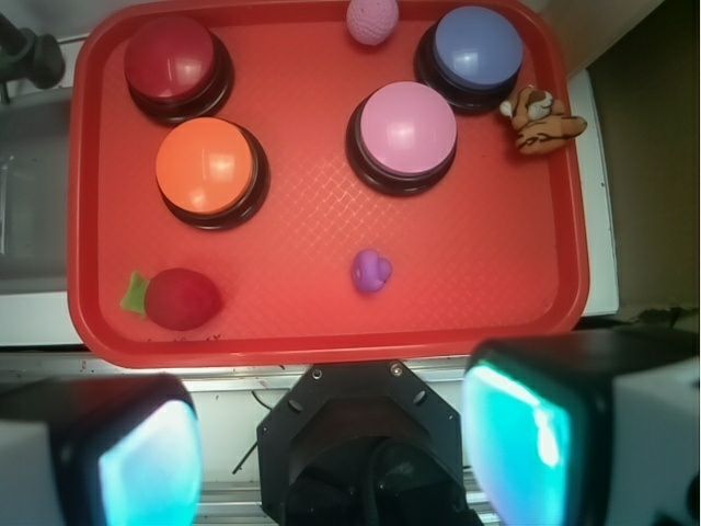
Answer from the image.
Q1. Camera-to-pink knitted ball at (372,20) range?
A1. 26.6 centimetres.

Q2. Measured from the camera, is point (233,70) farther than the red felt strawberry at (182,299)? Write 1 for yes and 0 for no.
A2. 1

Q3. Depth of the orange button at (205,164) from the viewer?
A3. 25.0 centimetres.

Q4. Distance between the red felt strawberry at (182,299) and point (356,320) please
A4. 12.8 centimetres.

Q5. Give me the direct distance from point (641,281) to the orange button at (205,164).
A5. 35.0 centimetres.

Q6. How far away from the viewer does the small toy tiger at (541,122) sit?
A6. 26.4 centimetres.

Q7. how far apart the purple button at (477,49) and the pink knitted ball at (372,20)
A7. 8.1 centimetres.

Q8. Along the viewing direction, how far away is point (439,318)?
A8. 28.3 centimetres.

